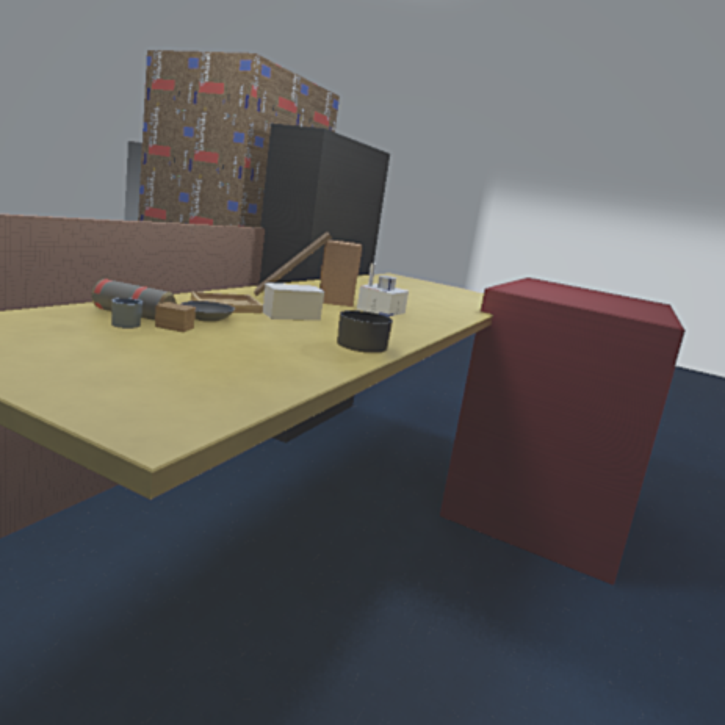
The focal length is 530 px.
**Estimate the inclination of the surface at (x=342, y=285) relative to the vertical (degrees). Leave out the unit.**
0

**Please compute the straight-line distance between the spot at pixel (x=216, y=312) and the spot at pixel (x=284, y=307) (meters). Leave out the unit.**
0.156

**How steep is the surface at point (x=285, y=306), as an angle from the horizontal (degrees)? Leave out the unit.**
90

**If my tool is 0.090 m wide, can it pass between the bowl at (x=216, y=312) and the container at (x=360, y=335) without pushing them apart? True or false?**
true

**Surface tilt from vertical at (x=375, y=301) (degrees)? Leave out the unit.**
0

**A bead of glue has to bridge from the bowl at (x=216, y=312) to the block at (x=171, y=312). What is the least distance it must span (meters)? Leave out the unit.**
0.028

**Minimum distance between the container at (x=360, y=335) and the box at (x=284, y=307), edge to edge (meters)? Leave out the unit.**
0.131

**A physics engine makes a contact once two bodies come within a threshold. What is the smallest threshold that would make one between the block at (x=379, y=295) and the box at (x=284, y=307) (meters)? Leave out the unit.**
0.170

